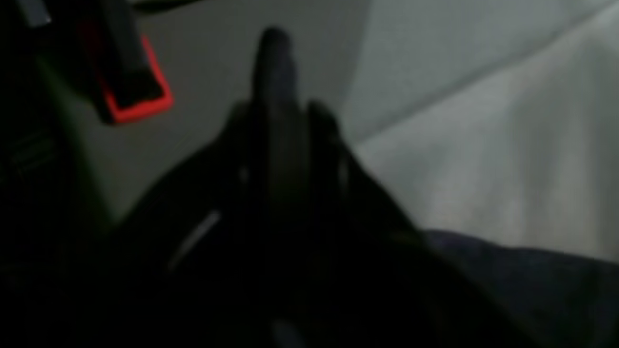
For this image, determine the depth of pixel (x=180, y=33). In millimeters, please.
Roughly 260 mm.
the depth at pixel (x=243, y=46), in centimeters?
About 26.9 cm from the camera.
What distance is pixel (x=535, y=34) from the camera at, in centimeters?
That's 33.6 cm.
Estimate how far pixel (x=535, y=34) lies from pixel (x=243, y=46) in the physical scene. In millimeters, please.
Around 190 mm.
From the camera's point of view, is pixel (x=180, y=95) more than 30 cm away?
no
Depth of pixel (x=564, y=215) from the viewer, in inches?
It's roughly 11.8 in from the lens.
